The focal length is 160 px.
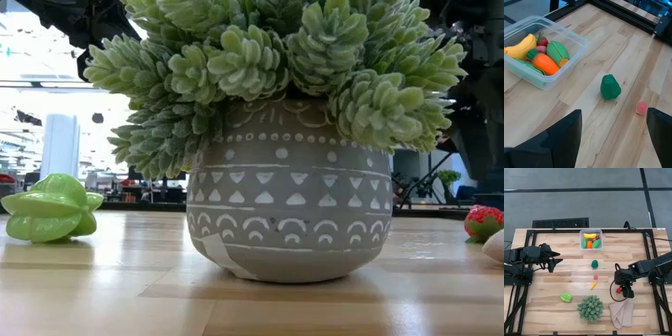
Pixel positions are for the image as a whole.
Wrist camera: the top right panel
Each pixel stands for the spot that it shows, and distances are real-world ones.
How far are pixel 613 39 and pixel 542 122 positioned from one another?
0.377m

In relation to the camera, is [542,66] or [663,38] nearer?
[542,66]

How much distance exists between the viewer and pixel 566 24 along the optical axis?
1.858ft

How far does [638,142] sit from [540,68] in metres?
0.271

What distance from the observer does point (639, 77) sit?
47.4 cm

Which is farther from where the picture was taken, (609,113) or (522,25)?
(522,25)

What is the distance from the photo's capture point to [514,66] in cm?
33.4

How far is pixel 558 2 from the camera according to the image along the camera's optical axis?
638mm

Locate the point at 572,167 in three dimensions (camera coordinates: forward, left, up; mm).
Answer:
(84, 8, -43)

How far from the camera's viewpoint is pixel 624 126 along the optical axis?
14.11 inches

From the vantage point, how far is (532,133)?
1.015 ft

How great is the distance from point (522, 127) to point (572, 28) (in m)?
0.371

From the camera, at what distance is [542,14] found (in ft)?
7.034

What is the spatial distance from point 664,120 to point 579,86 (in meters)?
0.328

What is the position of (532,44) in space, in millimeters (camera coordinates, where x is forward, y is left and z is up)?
(415, 136, 97)

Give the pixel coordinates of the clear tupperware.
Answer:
[539,50]

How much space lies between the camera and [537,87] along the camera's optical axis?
14.84 inches

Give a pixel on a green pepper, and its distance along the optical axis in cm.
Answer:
(610, 87), 36.5 cm

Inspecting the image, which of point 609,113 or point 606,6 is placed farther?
point 606,6
